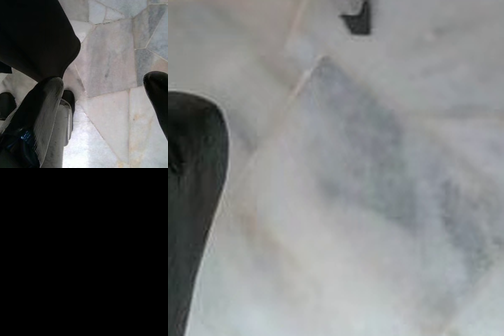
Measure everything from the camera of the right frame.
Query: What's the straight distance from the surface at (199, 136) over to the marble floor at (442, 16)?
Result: About 562 millimeters
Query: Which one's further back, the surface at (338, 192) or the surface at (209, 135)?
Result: The surface at (338, 192)
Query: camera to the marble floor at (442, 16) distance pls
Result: About 621 millimeters
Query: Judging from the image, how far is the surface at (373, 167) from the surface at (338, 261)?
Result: About 112 millimeters
